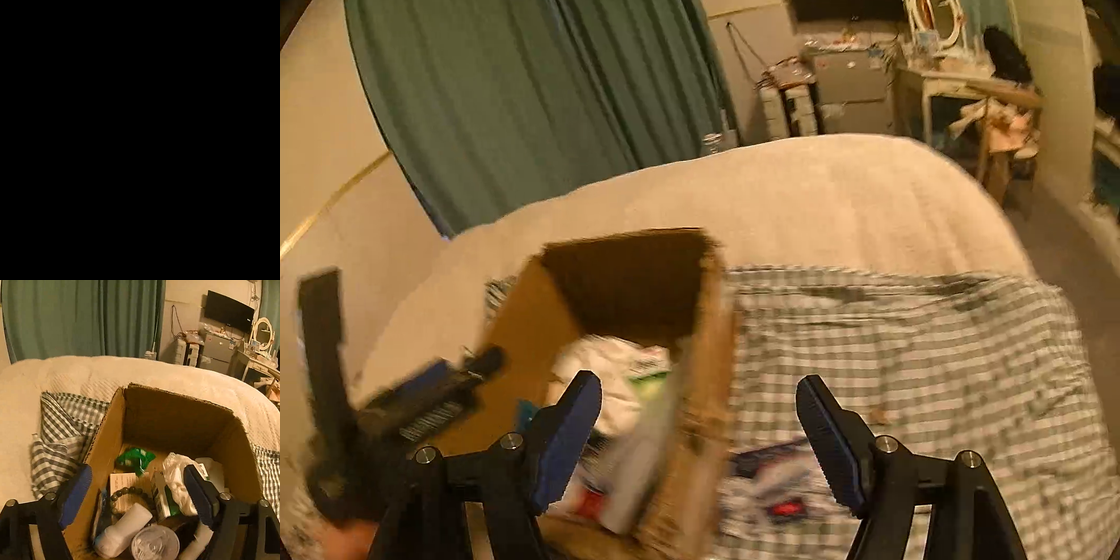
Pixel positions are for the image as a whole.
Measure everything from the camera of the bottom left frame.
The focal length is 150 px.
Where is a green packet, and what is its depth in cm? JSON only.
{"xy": [135, 459], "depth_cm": 27.0}
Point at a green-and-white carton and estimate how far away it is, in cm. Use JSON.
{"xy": [162, 501], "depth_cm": 18.7}
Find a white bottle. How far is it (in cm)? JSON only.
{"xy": [126, 531], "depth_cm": 15.5}
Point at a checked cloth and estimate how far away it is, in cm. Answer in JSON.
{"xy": [60, 430], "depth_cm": 32.5}
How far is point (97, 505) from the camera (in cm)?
18.9
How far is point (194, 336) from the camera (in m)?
1.46
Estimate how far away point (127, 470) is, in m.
0.29
